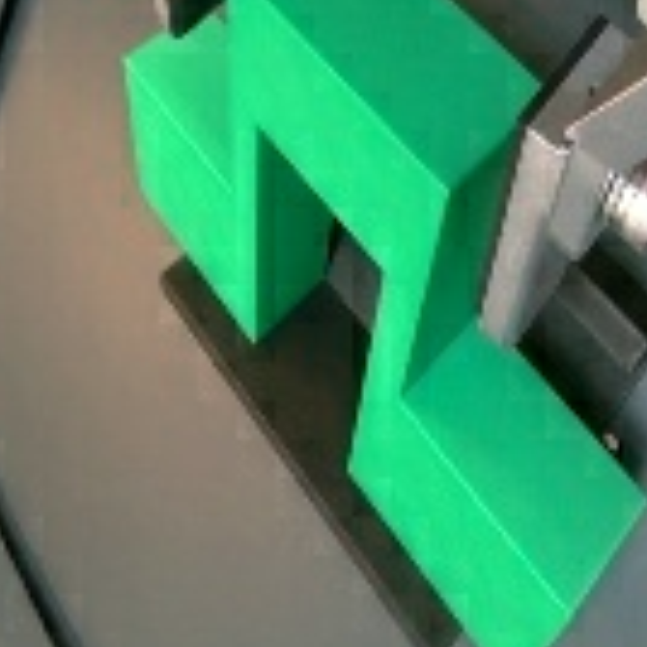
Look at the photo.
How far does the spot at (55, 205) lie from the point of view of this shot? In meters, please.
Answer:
It's about 0.318m away.
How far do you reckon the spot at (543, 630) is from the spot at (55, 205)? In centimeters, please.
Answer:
They're about 23.9cm apart.
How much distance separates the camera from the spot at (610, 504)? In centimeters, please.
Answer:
Estimated at 16.8cm.
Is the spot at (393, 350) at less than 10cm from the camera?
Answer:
No
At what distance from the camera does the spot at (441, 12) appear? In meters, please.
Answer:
0.149m, roughly.
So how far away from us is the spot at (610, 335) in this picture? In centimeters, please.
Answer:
About 16.0cm.
